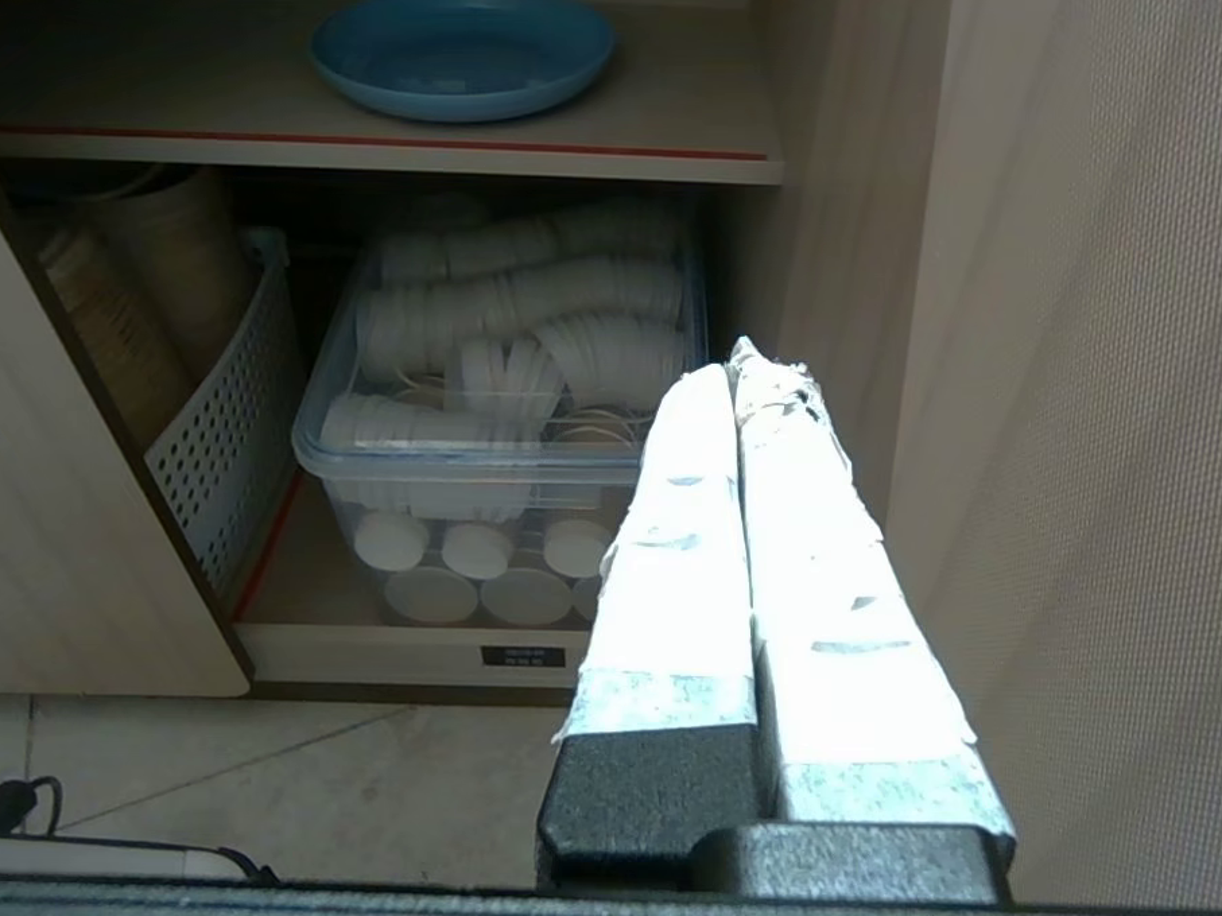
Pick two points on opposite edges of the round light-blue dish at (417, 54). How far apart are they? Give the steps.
Physical size ≈ 19.4 cm
Edge pixels: (311, 54), (611, 54)
Size in the image = 611 − 311 = 300 px
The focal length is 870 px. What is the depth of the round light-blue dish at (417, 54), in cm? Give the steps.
Distance = focal length × physical size / size in the image = 870 × 19.4 / 300 = 56.3 cm
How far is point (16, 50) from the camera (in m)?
0.58
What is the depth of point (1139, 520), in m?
0.19
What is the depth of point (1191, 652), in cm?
17.3
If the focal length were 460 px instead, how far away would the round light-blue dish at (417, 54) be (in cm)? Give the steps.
Distance = focal length × physical size / size in the image = 460 × 19.4 / 300 = 29.7 cm
